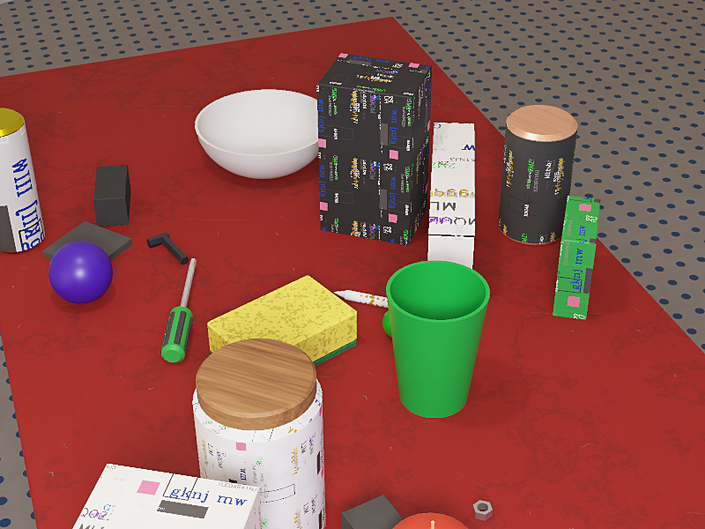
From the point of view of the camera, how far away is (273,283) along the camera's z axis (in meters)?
1.124

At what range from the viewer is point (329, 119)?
44.06 inches

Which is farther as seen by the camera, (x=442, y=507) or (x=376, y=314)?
(x=376, y=314)

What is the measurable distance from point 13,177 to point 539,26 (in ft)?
7.877

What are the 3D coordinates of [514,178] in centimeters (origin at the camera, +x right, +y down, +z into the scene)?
(15.2, -8.1, 113.6)

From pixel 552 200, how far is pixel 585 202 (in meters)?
0.062

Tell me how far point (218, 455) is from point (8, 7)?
9.557 ft

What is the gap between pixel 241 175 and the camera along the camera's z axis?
128.1cm

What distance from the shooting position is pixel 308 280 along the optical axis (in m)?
1.063

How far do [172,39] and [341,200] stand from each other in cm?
220.5

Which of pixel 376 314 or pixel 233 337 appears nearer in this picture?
pixel 233 337

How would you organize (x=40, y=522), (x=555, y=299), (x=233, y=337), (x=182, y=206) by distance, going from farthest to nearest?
1. (x=182, y=206)
2. (x=555, y=299)
3. (x=233, y=337)
4. (x=40, y=522)

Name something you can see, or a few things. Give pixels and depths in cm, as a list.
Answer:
- nut (482, 506): 89.1 cm

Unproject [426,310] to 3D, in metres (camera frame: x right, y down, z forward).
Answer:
(0.060, 0.038, 0.985)

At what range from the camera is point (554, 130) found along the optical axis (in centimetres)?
110.7

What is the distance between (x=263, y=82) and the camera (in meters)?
1.456

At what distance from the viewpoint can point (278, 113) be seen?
133.5cm

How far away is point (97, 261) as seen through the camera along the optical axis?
1073mm
